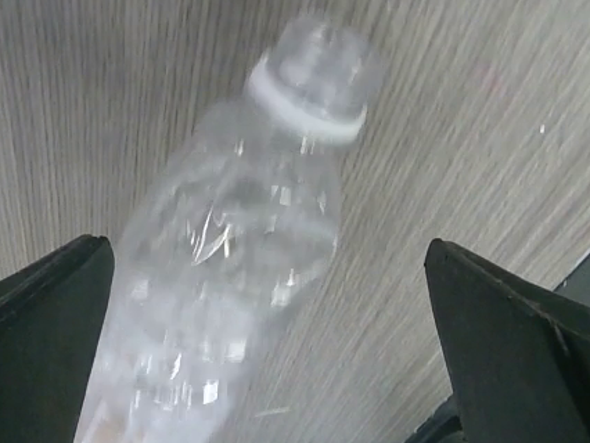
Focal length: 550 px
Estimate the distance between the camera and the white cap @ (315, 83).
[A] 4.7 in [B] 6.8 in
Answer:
[B]
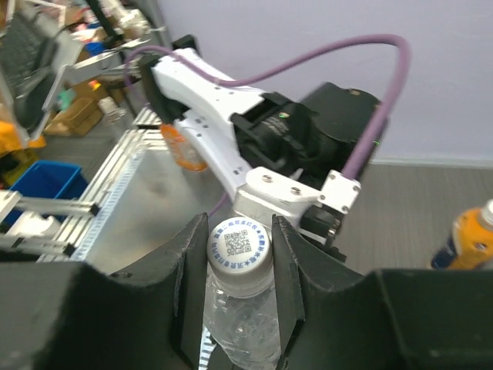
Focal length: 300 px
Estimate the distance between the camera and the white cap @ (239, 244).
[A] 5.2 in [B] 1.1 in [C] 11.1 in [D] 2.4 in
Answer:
[A]
